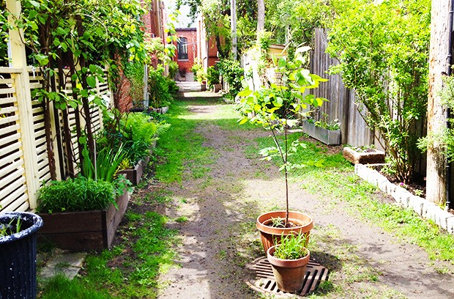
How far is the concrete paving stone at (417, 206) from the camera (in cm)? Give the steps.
Edges: (418, 196), (415, 212)
Real size ≈ 18.9 cm
Size in the image = √((418 − 415)² + (212 − 196)²) = 16 px
Focal length ≈ 420 px
Depth = focal length × real size ÷ size in the image = 420 × 18.9 ÷ 16 = 496.1 cm
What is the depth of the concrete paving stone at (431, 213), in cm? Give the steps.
Edges: (422, 207), (439, 215)
Real size ≈ 20.9 cm
Size in the image = √((439 − 422)² + (215 − 207)²) = 19 px
Depth = focal length × real size ÷ size in the image = 420 × 20.9 ÷ 19 = 462.0 cm
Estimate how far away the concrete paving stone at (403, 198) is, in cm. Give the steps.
Edges: (393, 192), (409, 200)
Real size ≈ 21.9 cm
Size in the image = √((409 − 393)² + (200 − 192)²) = 18 px
Depth = focal length × real size ÷ size in the image = 420 × 21.9 ÷ 18 = 511.0 cm
